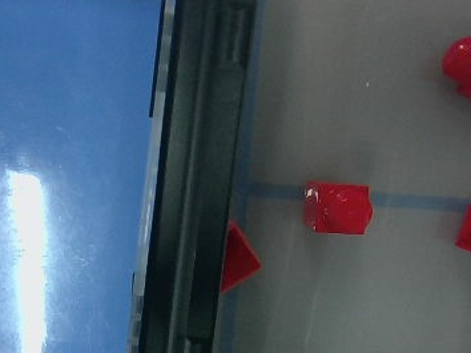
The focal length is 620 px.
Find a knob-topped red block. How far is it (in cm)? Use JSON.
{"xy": [337, 207], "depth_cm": 37.3}
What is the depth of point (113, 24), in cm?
41.0
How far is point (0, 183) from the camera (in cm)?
42.7
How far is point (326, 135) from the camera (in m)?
0.421
